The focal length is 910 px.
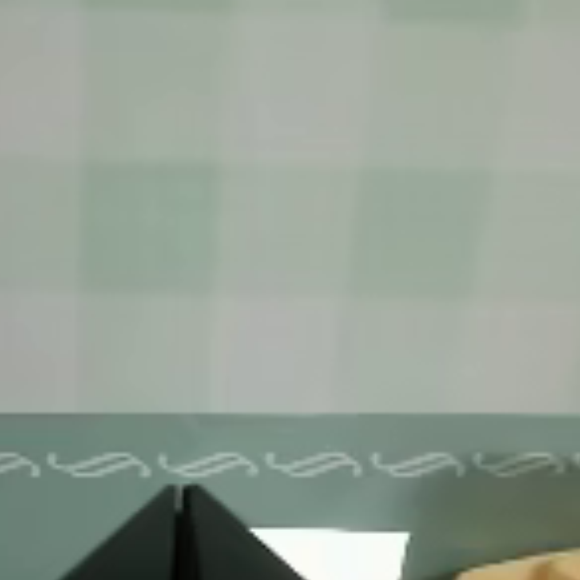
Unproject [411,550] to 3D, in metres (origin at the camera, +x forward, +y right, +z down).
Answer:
(0.351, 0.046, 0.099)

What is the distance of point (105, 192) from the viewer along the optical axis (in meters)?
0.279

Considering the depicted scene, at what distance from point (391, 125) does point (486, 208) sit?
0.044 m

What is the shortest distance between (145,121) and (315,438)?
0.128 metres

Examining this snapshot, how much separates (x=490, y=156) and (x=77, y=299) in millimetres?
138

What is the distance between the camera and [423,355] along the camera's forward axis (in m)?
0.320

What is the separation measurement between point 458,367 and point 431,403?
0.053ft

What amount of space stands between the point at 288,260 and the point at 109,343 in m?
0.065

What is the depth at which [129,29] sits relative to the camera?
0.263 m

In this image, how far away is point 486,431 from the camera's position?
340 mm

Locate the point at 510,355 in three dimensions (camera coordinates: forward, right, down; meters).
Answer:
(0.327, 0.076, 0.023)

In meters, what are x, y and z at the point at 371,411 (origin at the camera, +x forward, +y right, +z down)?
(0.325, 0.028, 0.043)

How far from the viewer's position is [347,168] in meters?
0.293

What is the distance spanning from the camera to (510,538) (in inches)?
14.10

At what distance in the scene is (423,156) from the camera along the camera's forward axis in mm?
297

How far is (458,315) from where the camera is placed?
316mm

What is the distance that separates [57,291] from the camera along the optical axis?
287mm

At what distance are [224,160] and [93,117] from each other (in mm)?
42
